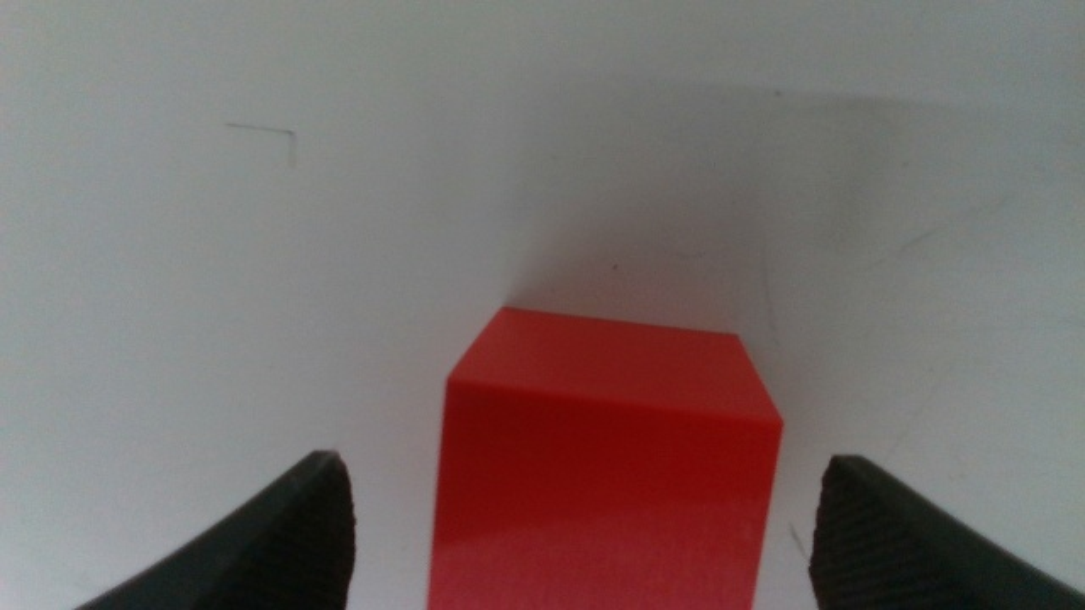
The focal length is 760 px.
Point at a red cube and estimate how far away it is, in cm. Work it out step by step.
Pixel: (604, 466)
Opposite edges: (439, 455), (772, 485)
Span in pixels = √((772 - 439)² + (485 - 455)²) = 334 px
True span ≈ 4.7 cm
Distance from the camera = focal length · true span / span in pixels = 760 · 4.7 / 334 = 10.7 cm
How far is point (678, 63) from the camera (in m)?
0.144
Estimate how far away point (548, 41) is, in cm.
14.6
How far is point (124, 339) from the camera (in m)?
0.165
